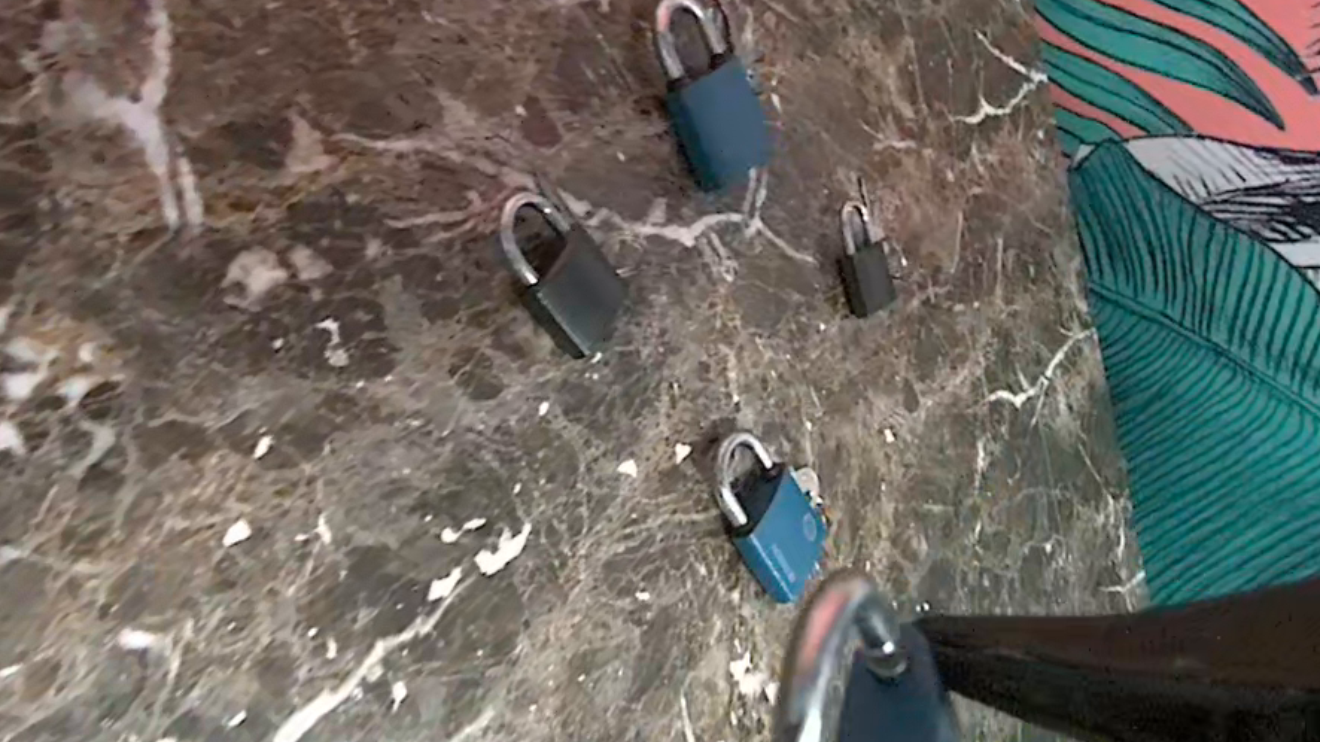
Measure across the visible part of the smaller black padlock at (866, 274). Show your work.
Physical span ≈ 5.3 cm
Opposite edges: (854, 202), (873, 315)
Apparent span = √((873 - 854)² + (315 - 202)²) = 115 px
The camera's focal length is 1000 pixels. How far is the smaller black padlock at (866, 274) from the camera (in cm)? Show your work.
Distance = focal length × physical span / apparent span = 1000 × 5.3 / 115 = 46.1 cm
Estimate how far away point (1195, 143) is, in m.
0.75
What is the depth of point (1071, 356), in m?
0.68
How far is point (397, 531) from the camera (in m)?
0.27
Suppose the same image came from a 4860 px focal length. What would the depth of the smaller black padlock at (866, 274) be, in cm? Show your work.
Distance = focal length × physical span / apparent span = 4860 × 5.3 / 115 = 224.0 cm
